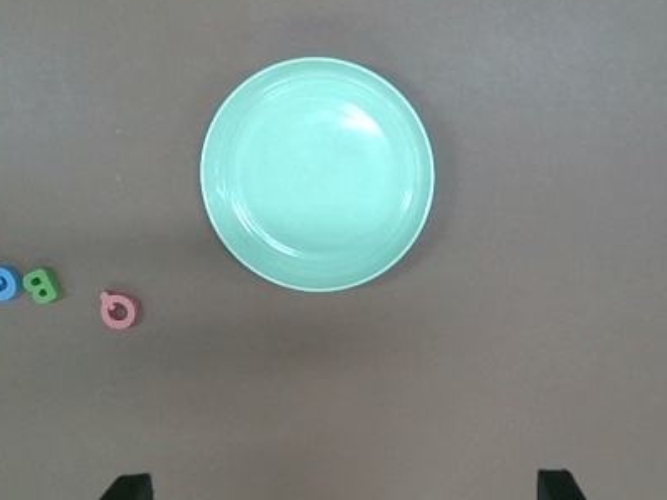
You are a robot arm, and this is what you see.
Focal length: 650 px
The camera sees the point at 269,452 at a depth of 631 millimeters.
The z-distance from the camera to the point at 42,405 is 649 millimeters.
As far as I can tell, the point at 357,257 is 578 millimeters from the camera.
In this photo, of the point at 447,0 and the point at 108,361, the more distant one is the point at 108,361.
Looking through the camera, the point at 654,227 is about 552 millimeters away.
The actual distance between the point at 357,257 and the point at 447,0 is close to 233 millimeters.
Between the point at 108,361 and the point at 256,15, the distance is 346 millimeters.
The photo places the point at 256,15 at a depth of 560 millimeters.
